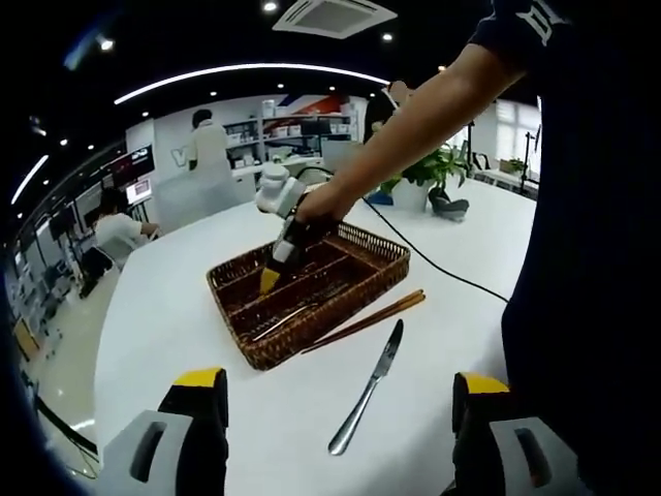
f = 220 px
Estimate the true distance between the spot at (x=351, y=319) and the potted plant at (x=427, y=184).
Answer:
Around 57.5 centimetres
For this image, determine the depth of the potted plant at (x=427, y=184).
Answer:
Around 67.7 centimetres
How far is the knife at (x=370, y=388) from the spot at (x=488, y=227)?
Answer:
Around 64.7 centimetres
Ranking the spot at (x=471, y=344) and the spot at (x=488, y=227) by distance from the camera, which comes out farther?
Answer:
The spot at (x=488, y=227)
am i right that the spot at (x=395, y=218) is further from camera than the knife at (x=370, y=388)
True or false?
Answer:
True
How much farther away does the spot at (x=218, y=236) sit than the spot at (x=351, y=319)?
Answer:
Around 29.5 centimetres
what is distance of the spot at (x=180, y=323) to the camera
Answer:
Around 31.4 centimetres
